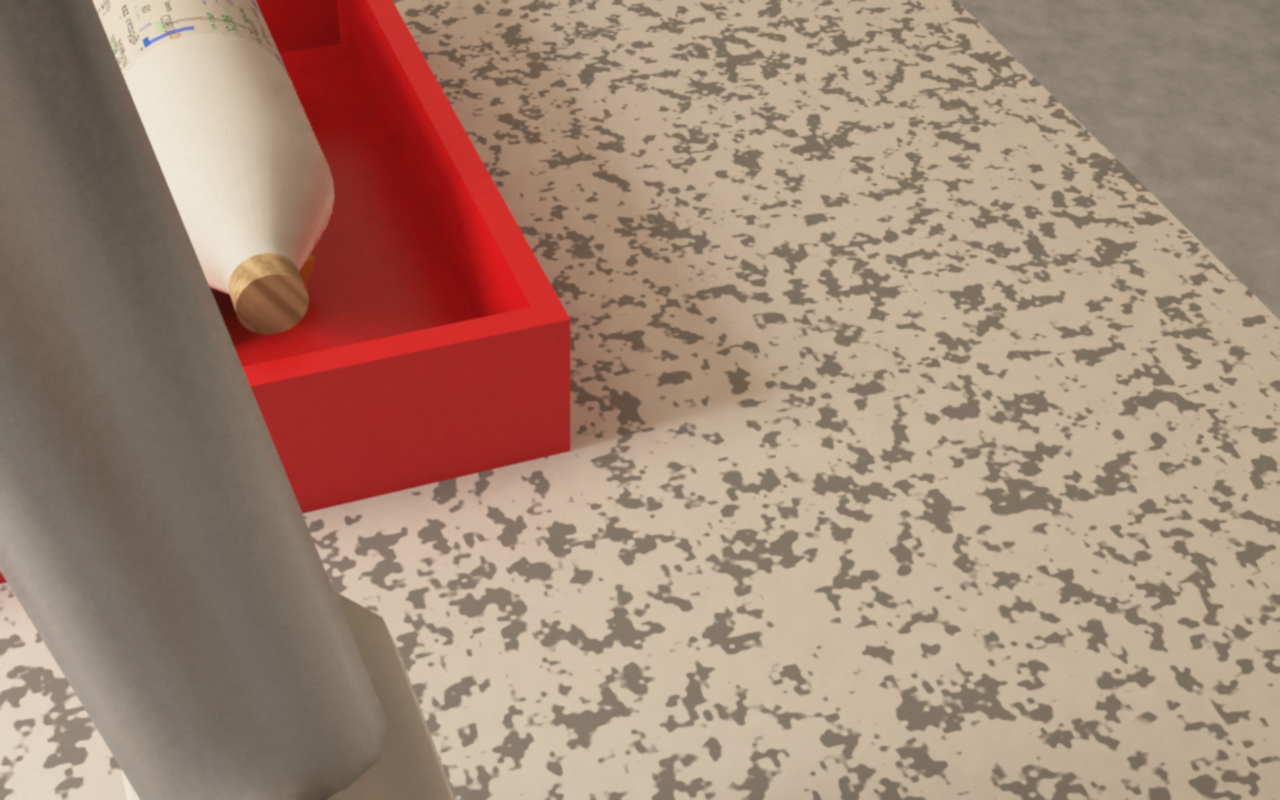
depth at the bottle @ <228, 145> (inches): 29
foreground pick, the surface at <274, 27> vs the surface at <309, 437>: surface at <309, 437>
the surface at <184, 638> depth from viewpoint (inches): 15
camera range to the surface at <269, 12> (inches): 40
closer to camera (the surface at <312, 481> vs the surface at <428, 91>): surface at <312, 481>
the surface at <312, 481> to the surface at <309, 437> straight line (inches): 1
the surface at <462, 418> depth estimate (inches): 29
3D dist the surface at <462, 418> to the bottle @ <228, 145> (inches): 6
